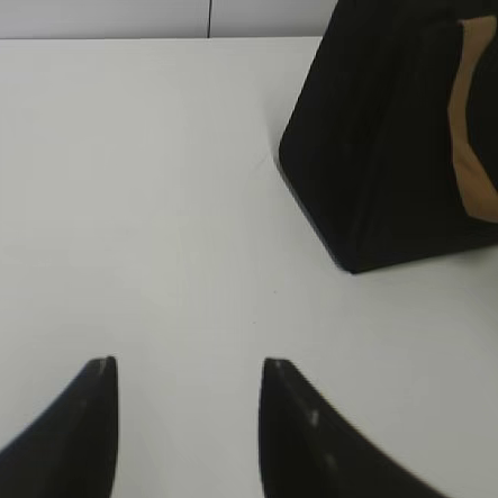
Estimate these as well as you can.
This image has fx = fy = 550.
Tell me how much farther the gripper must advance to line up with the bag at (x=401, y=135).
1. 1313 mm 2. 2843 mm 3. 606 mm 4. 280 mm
4
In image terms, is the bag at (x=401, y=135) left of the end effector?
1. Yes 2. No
2
